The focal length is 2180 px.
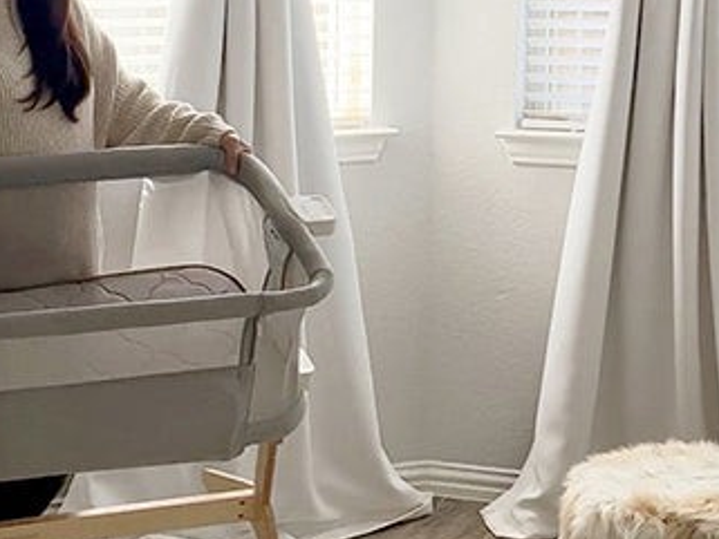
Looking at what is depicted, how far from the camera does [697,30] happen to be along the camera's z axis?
424cm

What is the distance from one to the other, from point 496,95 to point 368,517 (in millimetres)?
933

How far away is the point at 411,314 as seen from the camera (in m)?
4.75

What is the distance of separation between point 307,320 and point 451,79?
66 centimetres

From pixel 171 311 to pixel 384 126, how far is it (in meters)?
1.67

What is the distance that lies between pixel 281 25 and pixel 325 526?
3.37ft

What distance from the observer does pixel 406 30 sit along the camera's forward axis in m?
4.64

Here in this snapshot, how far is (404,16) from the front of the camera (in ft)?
15.2

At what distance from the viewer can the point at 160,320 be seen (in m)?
3.06

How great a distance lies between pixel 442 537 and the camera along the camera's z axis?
4.46 metres

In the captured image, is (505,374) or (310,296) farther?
(505,374)

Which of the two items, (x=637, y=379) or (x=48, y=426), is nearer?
(x=48, y=426)

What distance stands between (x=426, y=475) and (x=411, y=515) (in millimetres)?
226

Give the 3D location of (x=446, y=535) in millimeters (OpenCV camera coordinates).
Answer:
(178, 545, 4478)

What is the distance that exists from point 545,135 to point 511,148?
3.3 inches

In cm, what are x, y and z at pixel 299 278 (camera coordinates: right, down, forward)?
(-9, 1, 334)

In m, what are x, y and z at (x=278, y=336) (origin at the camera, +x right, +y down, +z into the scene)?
(-0.12, 0.10, 3.23)

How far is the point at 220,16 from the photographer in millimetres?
4218

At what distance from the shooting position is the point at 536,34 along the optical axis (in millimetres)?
4638

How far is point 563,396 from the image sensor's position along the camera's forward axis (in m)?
4.40
